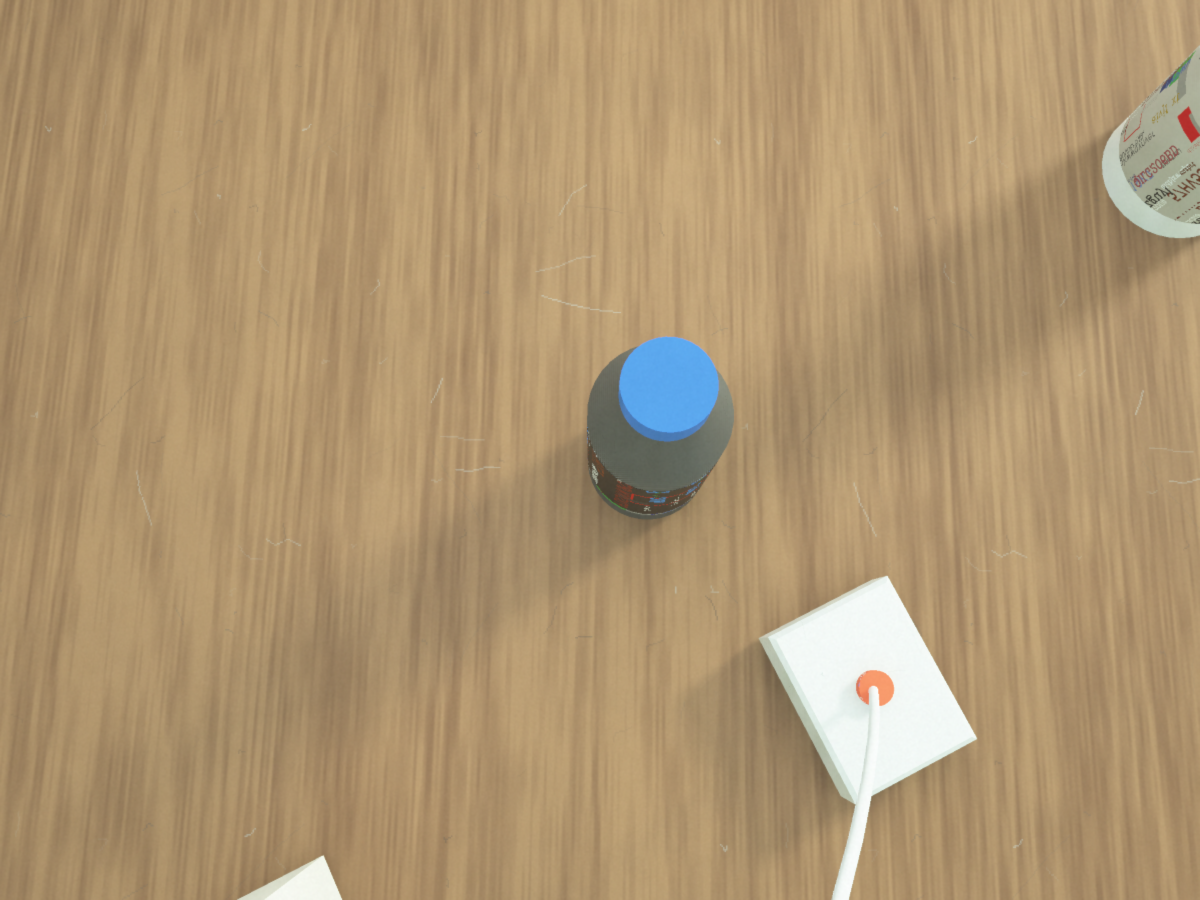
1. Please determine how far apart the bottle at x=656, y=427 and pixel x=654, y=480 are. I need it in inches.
~1.4 inches
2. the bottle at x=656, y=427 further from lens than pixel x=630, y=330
nope
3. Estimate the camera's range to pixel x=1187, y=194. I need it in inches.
~16.3 inches
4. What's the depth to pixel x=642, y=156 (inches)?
~17.8 inches
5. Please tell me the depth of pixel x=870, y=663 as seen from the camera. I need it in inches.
~15.1 inches
